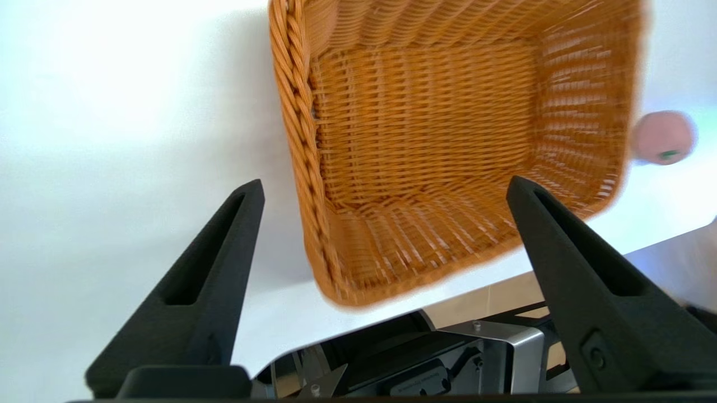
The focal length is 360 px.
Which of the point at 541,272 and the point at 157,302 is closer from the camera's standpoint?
the point at 157,302

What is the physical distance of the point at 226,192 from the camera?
0.265 m

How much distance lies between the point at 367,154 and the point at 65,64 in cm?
20.2

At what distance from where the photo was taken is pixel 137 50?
0.223 m

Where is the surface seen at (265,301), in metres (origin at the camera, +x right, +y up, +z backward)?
(-0.082, -0.079, -0.299)

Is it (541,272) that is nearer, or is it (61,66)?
(541,272)

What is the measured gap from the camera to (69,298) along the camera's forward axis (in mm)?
236

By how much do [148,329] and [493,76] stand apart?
342 mm

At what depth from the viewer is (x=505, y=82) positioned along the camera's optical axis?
34.1 cm

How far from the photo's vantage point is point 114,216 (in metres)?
0.237

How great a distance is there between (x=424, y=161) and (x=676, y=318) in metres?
0.260

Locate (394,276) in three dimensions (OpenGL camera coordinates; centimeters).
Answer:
(2.1, -4.8, -24.7)

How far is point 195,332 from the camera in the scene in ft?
0.229

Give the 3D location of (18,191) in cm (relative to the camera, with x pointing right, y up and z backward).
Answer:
(-20.5, 0.9, -21.2)

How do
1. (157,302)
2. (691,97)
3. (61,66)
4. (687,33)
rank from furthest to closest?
(691,97) → (687,33) → (61,66) → (157,302)

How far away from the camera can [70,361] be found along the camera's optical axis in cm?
24.4

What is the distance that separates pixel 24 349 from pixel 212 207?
0.475 ft

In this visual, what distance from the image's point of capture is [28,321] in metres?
0.229

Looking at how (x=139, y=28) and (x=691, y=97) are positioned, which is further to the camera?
(x=691, y=97)

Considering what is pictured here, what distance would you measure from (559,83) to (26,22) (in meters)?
0.395

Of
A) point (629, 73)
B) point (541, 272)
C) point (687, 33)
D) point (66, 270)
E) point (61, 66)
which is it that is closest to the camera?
point (541, 272)

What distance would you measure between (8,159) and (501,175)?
1.223 feet

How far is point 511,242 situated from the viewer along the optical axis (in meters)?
0.282
